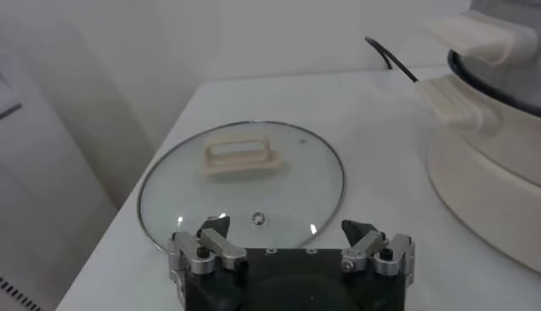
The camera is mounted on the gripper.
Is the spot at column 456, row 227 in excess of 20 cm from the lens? Yes
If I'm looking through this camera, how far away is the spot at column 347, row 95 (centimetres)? 55.7
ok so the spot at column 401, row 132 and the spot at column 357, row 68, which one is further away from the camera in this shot spot at column 357, row 68
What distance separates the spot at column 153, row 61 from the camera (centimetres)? 64.2
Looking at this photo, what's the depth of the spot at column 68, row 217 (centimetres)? 59.6
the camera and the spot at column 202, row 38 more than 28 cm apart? Yes
